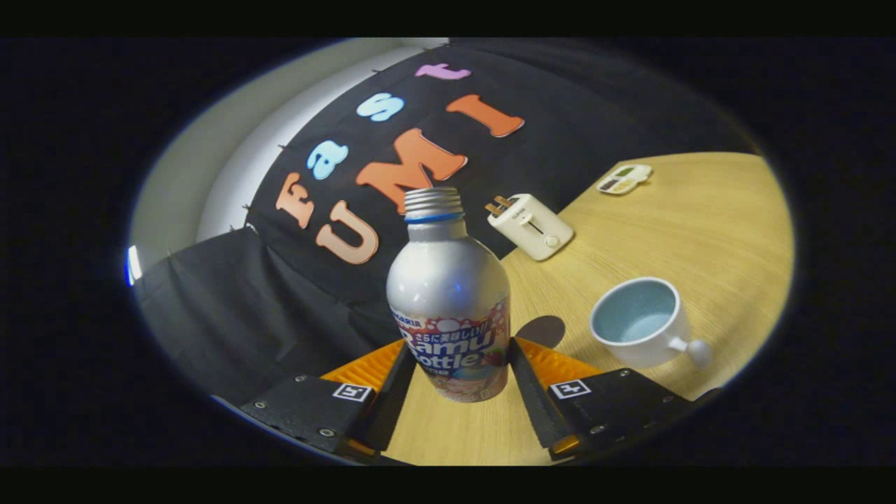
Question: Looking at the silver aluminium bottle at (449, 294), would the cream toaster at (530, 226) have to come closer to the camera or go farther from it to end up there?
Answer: closer

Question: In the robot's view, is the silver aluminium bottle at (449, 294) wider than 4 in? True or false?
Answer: false

